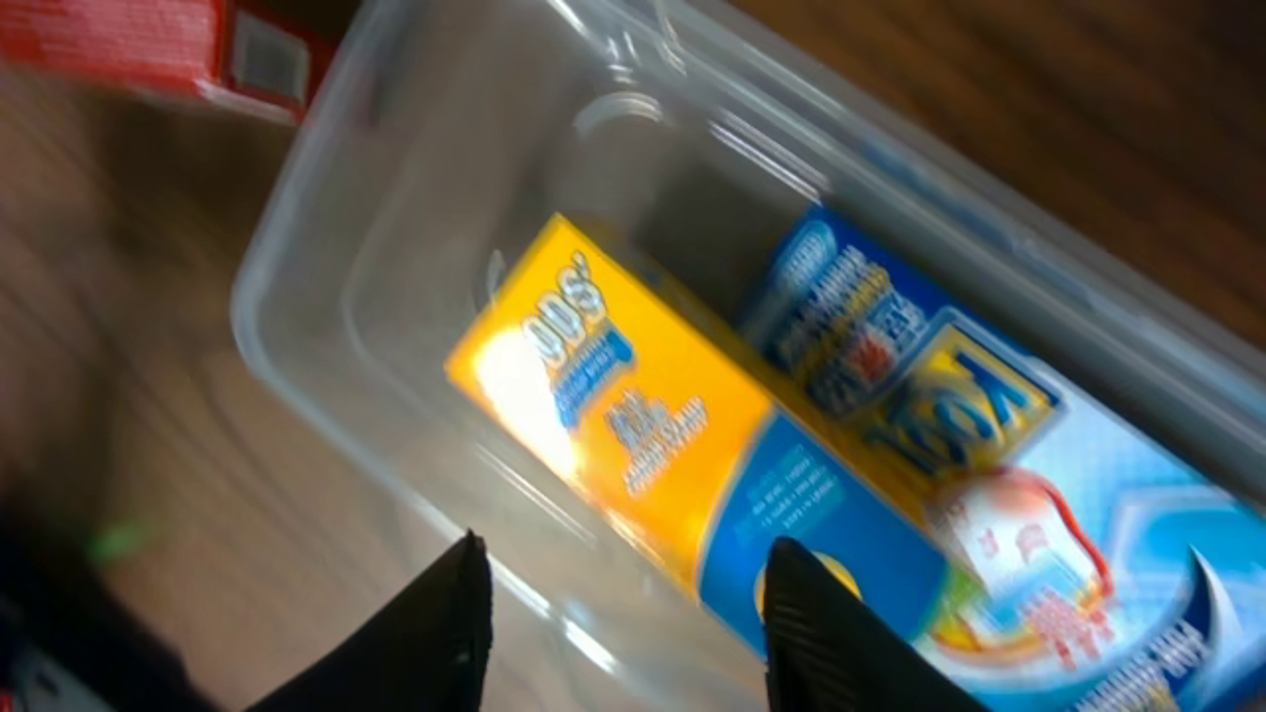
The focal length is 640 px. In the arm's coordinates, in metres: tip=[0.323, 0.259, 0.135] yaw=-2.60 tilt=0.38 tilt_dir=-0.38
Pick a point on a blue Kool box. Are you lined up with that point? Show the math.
Blue Kool box: pixel (1100, 604)
Spot straight below the gripper: (695, 454)
Gap right in the image ≈ 0.113 m
Gap up in the image ≈ -0.048 m
Image right, in the arm's axes = (cos(yaw), sin(yaw)) = (cos(-2.60), sin(-2.60)) = (-0.857, -0.516)
Image up, in the arm's axes = (-sin(yaw), cos(yaw)) = (0.516, -0.857)
Move = gap right × image right + gap up × image up = 0.113 × (-0.857, -0.516) + (-0.048) × (0.516, -0.857) = (-0.122, -0.017) m
Target = tip + move = (0.323, 0.259) + (-0.122, -0.017) = (0.201, 0.242) m
Length of the move = √((-0.122)² + (-0.017)²) = 0.123 m
Lined up (within 0.02 m)? 0.123 ≥ 0.02, so no
